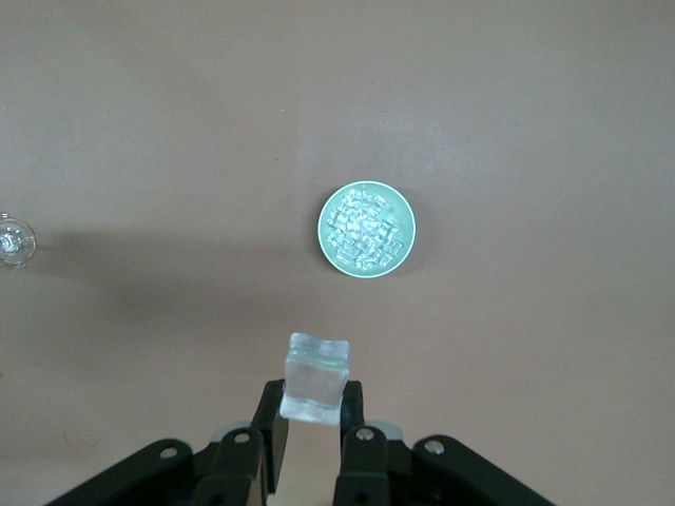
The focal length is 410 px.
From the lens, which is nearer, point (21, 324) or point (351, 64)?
point (351, 64)

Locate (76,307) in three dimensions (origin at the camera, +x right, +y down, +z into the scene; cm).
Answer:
(-41.3, 8.3, 63.5)

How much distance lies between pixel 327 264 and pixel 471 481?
53.1 centimetres

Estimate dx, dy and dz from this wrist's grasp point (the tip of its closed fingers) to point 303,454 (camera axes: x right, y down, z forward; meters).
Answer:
(-0.050, 0.273, 0.511)

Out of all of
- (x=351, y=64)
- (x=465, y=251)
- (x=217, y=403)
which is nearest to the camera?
(x=351, y=64)

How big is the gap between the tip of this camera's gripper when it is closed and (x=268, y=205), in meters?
0.47

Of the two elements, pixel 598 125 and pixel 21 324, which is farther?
pixel 21 324

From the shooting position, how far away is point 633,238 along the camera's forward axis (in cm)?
61.5

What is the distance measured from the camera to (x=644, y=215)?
609mm

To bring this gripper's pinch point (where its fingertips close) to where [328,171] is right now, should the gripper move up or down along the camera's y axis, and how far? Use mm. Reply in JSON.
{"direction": "up", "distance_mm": 182}

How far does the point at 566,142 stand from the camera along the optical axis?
59.2cm

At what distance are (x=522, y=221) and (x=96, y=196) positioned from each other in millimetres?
641

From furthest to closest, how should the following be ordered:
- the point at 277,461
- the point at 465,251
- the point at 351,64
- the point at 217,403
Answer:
1. the point at 217,403
2. the point at 465,251
3. the point at 351,64
4. the point at 277,461

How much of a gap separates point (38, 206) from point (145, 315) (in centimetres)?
22.7

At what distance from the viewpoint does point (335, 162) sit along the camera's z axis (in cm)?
59.9

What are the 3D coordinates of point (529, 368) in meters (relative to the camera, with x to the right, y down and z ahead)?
(0.305, 0.183, 0.650)

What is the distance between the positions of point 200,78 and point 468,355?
1.904 ft

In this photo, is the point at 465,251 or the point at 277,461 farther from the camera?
the point at 465,251

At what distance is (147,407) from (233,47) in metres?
0.57

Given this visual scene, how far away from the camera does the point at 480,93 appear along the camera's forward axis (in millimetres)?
581

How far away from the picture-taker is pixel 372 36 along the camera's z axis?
1.865 feet

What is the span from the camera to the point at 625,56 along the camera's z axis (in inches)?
22.53

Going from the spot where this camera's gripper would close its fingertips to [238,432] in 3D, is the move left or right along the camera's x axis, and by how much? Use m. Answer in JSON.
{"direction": "left", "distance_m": 0.018}

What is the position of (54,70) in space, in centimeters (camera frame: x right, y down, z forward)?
(-40.7, -26.4, 57.7)

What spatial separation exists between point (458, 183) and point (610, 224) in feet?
0.79

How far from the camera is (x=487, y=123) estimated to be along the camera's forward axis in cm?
58.8

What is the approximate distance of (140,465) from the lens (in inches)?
4.06
